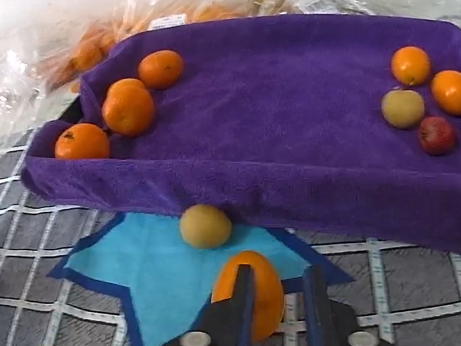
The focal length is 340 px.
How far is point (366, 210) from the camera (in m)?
0.155
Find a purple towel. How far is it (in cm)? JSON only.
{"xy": [299, 124], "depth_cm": 22.4}
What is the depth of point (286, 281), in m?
0.158
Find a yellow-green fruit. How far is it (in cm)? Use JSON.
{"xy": [204, 225], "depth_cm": 16.3}
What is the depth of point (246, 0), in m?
0.352
